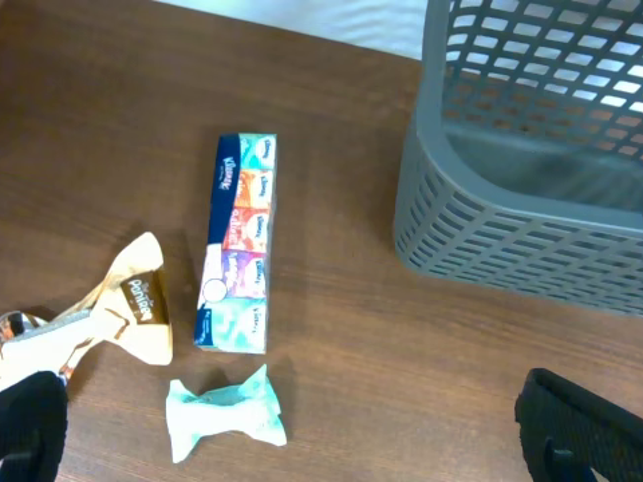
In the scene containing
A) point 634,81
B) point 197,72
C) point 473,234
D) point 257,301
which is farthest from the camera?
point 197,72

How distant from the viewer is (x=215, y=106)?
628mm

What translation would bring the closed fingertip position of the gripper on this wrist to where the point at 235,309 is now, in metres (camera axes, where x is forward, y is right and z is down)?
(0.366, -0.089, 0.040)

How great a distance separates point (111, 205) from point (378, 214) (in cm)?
34.9

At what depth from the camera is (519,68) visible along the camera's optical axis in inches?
20.97

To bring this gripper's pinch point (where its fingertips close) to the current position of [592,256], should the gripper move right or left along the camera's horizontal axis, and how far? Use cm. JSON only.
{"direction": "right", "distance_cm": 22.5}

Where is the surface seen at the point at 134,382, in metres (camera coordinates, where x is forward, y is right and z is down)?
(0.477, -0.209, 0.158)

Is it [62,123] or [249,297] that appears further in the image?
[62,123]

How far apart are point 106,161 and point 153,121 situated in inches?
3.42

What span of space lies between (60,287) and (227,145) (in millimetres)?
263

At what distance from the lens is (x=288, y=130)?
623 mm

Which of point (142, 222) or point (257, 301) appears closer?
point (257, 301)

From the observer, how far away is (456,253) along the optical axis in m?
0.425

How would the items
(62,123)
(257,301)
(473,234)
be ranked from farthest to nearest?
(62,123), (257,301), (473,234)

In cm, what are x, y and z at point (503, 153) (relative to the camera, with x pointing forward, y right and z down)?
(60.8, 25.1, -12.2)

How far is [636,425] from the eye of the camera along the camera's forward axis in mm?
69

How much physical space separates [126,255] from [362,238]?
29.0cm

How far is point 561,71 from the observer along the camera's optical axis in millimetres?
536

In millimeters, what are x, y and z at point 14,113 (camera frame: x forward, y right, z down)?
(593, -431, -179)

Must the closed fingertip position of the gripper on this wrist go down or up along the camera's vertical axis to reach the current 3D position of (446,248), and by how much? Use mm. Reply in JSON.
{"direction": "up", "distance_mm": 27}

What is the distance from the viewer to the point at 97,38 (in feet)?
2.157

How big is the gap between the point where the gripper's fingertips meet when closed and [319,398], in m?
0.420

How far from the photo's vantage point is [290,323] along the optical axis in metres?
0.519

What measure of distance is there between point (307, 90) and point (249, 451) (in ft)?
1.624

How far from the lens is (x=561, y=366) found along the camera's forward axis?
53.0cm

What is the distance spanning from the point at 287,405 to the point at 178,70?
1.648ft

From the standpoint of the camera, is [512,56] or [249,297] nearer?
[249,297]
